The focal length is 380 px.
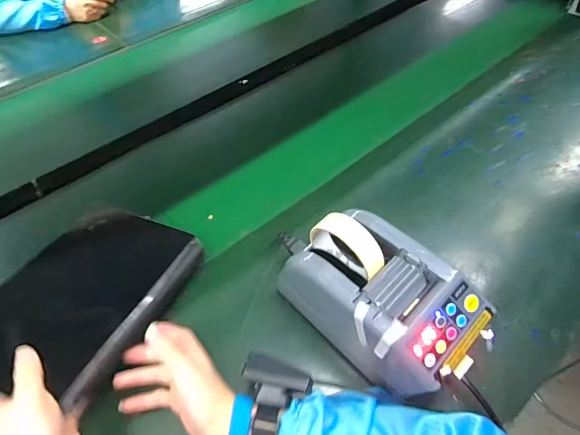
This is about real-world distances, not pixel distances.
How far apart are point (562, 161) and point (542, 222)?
0.17 m

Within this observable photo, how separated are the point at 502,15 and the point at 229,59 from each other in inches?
32.10

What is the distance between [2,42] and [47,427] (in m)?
1.11

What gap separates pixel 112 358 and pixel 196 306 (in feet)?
0.41

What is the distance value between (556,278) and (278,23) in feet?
3.20

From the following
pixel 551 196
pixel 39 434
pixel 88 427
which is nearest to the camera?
pixel 39 434

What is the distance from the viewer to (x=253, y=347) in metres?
0.50

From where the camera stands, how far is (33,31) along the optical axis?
1031mm

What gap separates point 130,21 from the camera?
1.16 m

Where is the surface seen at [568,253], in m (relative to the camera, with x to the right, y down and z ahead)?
(0.569, 0.074, 0.782)

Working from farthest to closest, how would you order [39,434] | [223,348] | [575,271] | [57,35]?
[57,35], [575,271], [223,348], [39,434]

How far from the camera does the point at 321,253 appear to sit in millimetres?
413

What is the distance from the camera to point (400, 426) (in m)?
0.35

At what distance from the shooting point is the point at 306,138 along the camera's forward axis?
72.8cm

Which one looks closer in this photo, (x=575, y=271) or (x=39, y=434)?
(x=39, y=434)

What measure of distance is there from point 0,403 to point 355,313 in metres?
0.34

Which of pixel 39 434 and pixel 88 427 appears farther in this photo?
pixel 88 427

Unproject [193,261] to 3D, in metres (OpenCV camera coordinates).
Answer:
(-0.128, 0.058, 0.508)

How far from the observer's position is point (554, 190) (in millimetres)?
704

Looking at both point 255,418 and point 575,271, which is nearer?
point 255,418

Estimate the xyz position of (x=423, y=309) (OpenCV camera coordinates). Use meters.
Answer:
(0.126, 0.087, 0.361)

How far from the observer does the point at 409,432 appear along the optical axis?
0.34 metres

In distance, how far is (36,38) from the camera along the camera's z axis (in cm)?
103.9
